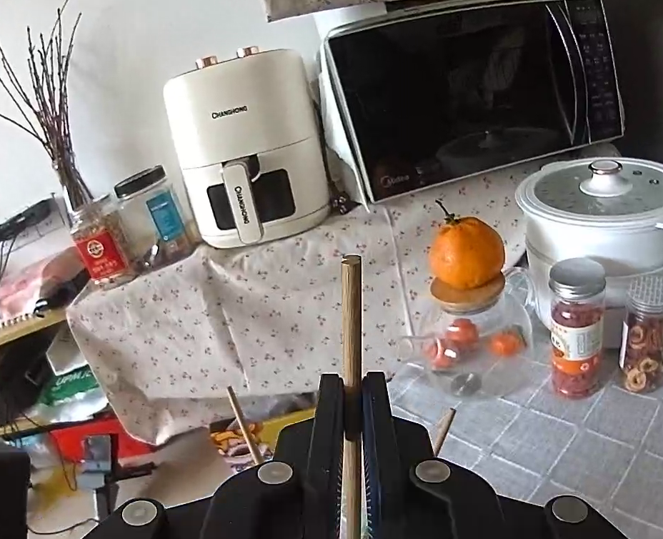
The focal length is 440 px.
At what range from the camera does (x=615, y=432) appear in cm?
35.2

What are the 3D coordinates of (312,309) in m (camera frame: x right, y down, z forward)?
(-0.031, 0.064, 0.713)

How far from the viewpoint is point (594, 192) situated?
43.9 centimetres

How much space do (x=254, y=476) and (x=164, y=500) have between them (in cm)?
86.4

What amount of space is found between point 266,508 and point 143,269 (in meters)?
0.70

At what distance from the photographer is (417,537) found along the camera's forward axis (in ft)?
0.21

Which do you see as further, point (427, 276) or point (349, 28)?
point (427, 276)

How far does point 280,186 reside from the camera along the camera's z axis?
2.121 feet

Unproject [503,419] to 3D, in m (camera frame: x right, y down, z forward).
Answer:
(0.182, 0.161, 0.426)

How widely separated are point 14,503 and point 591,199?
0.55m

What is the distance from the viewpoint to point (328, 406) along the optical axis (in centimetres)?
10.1

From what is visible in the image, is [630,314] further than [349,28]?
No

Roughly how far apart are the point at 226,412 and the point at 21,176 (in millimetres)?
735

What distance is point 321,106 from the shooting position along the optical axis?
0.68 m

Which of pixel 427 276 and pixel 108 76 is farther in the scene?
pixel 108 76

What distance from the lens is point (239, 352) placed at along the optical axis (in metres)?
0.71

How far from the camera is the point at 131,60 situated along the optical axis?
30.76 inches
